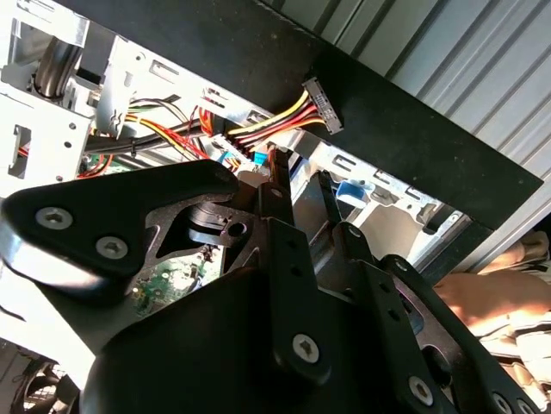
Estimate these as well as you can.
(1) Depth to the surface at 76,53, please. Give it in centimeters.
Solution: 15.1 cm
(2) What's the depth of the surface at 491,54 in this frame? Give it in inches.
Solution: 12.3 in
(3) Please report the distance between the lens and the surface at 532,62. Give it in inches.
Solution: 12.6 in
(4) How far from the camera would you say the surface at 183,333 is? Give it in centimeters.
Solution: 6.3 cm
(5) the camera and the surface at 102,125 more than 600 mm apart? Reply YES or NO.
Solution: NO
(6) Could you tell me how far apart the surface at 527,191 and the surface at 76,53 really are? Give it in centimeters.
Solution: 23.5 cm
